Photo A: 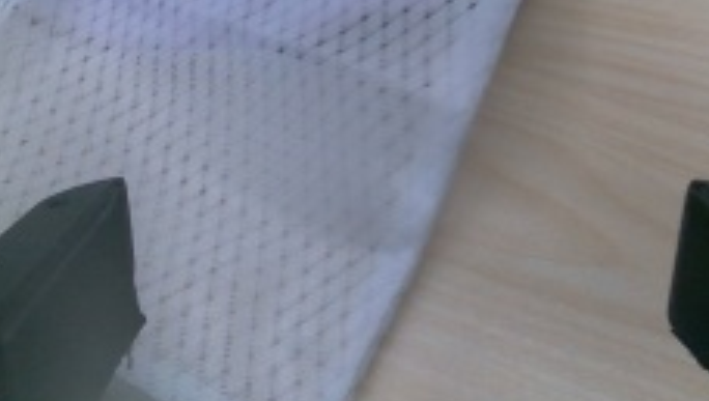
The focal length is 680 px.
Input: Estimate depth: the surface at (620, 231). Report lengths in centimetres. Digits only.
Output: 18.0
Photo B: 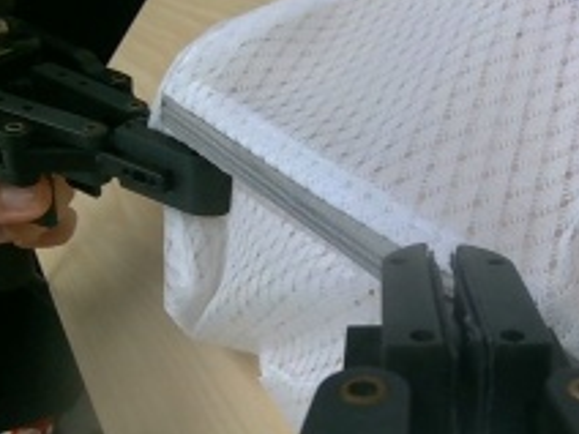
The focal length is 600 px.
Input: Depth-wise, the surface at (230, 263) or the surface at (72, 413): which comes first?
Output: surface at (230, 263)
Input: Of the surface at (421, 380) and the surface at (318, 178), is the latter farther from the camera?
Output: yep
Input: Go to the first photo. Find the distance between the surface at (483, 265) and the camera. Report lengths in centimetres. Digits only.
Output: 18.2
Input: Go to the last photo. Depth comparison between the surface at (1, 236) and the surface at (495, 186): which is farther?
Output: surface at (1, 236)
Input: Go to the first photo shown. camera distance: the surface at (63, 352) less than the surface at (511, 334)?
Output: yep
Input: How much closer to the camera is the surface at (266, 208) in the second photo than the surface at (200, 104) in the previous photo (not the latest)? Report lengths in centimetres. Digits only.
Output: 3.8
